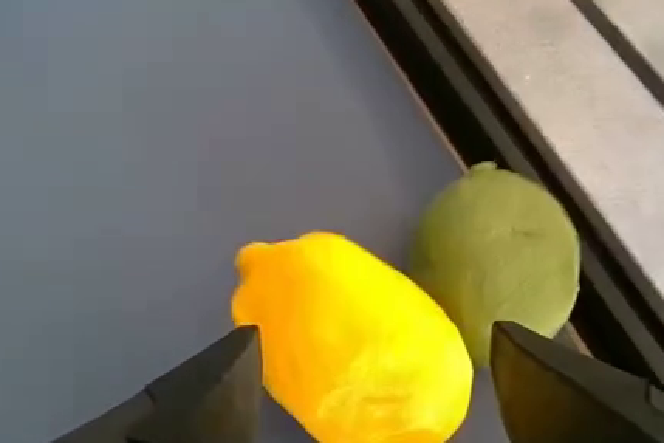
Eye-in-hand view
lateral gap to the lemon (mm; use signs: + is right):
-2
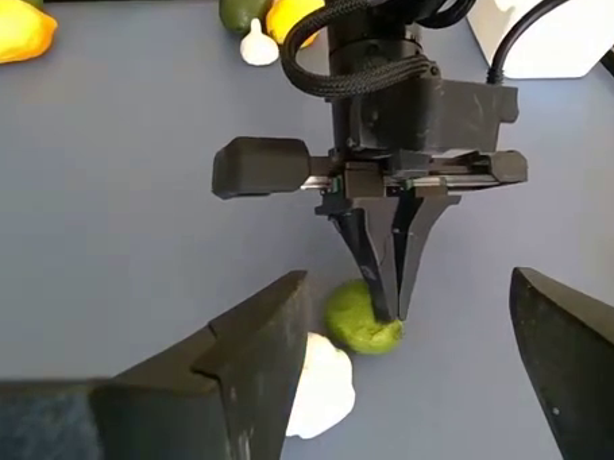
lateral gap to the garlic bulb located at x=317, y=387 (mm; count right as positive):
-36
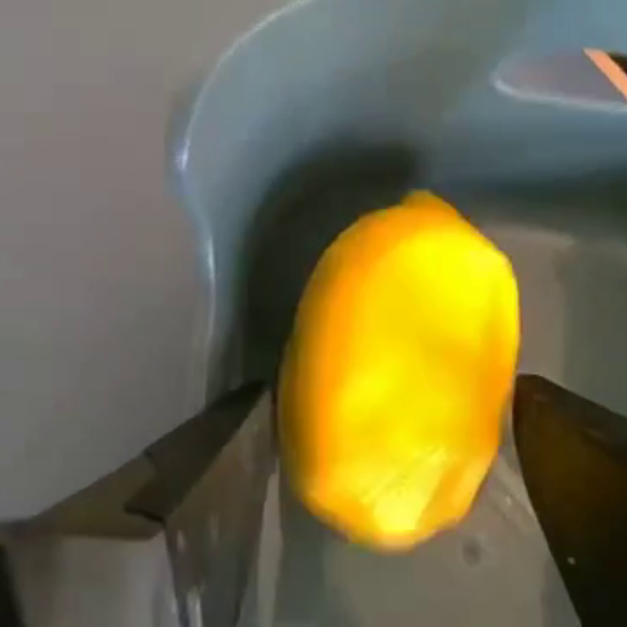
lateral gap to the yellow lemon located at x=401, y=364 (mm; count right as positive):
4
